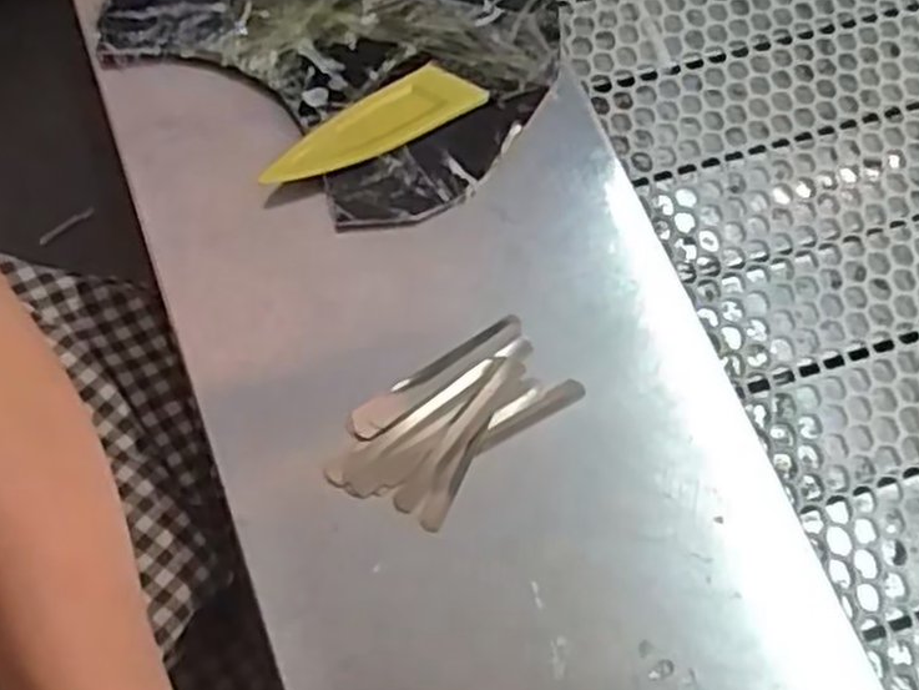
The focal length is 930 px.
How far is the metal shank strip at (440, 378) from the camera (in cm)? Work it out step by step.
Edge pixels: (350, 432), (521, 324)
Actual span ≈ 9.6 cm
Apparent span = √((521 - 350)² + (432 - 324)²) = 202 px
Distance from the camera = focal length × actual span / apparent span = 930 × 9.6 / 202 = 44.2 cm
